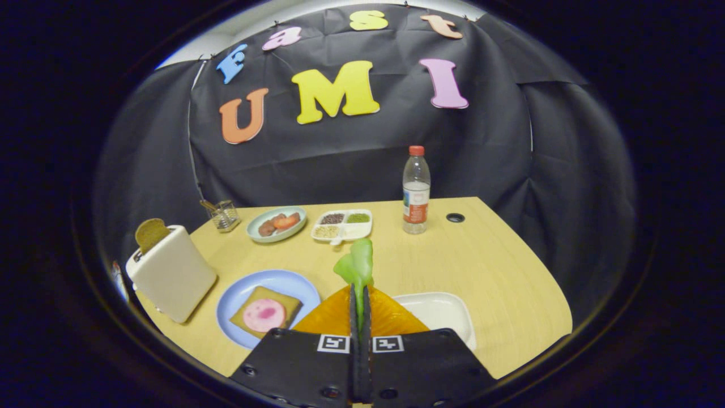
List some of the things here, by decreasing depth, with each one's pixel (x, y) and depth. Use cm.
tomato slice: [281, 224]; 51.5 cm
white divided plate: [252, 228]; 50.9 cm
white divided plate: [346, 231]; 46.8 cm
plastic bottle: [416, 178]; 38.6 cm
blue plate: [283, 281]; 29.2 cm
bread slice: [292, 305]; 22.5 cm
white divided plate: [436, 310]; 21.3 cm
pink ham slice: [264, 315]; 19.6 cm

